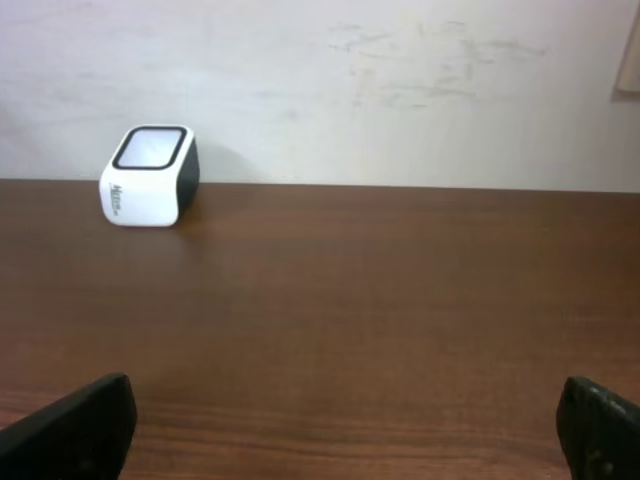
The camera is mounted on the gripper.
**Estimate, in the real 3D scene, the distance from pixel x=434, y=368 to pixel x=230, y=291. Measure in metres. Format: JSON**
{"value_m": 0.198}

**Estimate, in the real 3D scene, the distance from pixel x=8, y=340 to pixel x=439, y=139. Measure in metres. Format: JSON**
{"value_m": 0.521}

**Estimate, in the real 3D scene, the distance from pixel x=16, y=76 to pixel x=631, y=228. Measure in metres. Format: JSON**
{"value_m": 0.819}

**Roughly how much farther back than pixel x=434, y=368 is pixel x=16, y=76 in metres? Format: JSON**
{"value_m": 0.277}

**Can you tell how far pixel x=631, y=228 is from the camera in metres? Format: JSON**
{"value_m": 0.506}

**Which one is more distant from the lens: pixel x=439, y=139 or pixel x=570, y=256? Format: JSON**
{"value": "pixel x=439, y=139"}

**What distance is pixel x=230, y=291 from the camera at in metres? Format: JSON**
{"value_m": 0.412}

